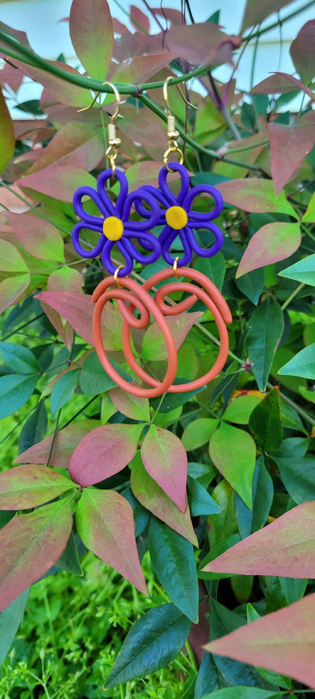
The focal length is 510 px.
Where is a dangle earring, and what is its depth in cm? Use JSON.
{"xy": [159, 245], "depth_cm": 15.8}
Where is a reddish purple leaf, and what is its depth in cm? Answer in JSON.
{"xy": [110, 533], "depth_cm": 14.2}
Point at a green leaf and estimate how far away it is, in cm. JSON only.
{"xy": [174, 567], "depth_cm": 15.8}
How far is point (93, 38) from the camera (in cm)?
16.7
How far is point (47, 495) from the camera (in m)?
0.15
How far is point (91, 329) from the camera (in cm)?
16.8
